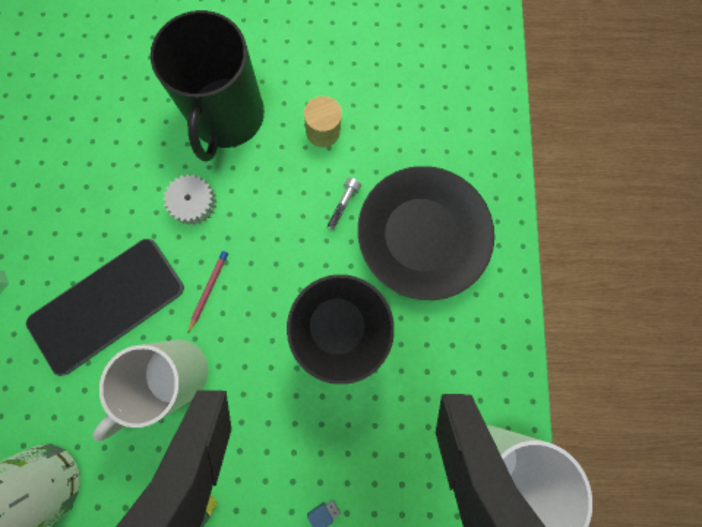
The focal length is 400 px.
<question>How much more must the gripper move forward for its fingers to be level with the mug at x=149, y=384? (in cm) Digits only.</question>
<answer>21.7</answer>
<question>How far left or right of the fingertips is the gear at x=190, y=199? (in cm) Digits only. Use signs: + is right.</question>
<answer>-15.4</answer>
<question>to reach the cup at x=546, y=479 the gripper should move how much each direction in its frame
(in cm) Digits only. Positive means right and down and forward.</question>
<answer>19.0, 24.3, 14.7</answer>
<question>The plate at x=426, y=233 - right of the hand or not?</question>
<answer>yes</answer>
